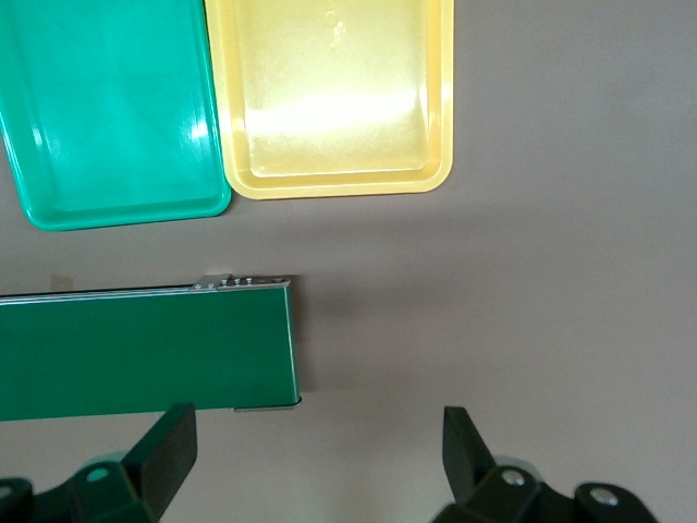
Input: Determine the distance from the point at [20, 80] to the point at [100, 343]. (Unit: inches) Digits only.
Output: 12.7
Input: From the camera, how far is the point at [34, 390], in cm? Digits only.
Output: 50.6
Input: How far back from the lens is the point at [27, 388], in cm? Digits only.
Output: 50.5
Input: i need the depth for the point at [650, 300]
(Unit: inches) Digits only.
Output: 21.9
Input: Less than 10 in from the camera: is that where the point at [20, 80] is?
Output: No.
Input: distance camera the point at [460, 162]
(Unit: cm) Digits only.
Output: 51.3
